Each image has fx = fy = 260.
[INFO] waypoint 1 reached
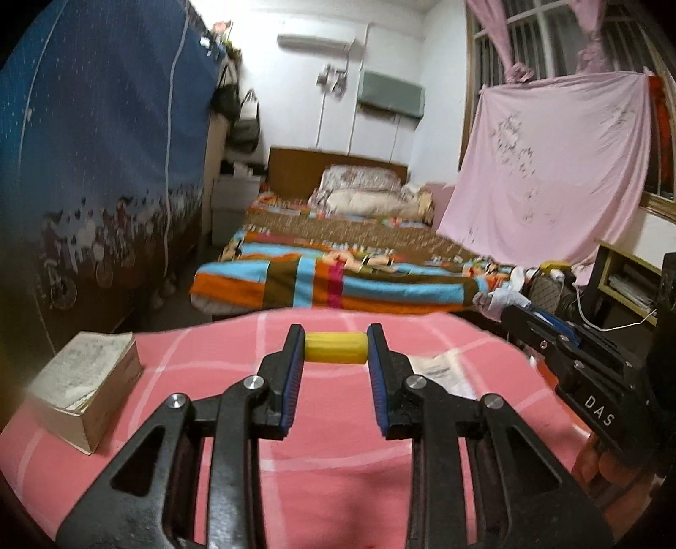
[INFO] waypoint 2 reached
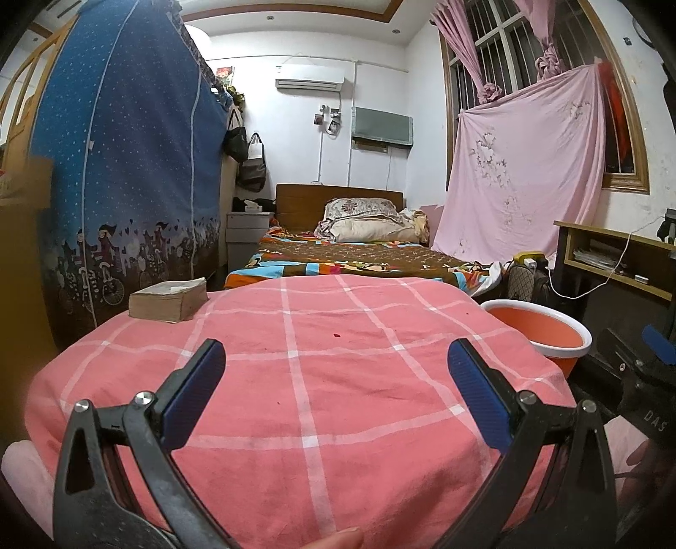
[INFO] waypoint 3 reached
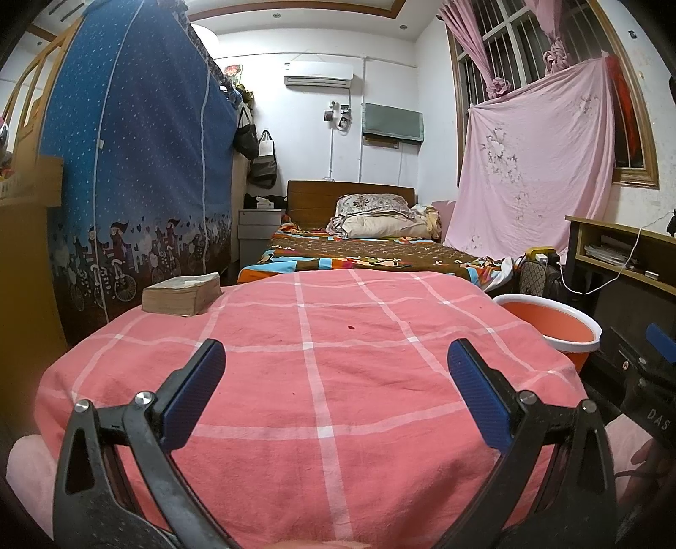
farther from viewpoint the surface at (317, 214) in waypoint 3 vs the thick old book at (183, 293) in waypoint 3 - the surface at (317, 214) in waypoint 3
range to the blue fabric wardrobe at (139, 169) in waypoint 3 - 68.3 cm
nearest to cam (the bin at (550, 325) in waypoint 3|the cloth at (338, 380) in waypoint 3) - the cloth
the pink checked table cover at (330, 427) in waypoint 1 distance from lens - 17.3 cm
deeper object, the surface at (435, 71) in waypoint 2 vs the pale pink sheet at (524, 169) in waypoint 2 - the surface at (435, 71) in waypoint 2
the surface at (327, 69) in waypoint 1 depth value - 210.0 cm
